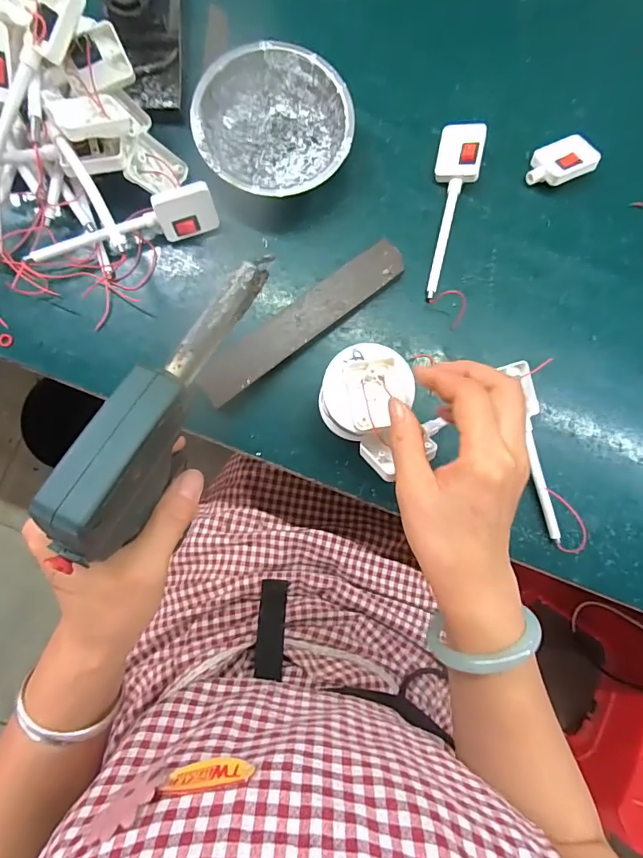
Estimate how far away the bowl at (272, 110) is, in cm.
37.9
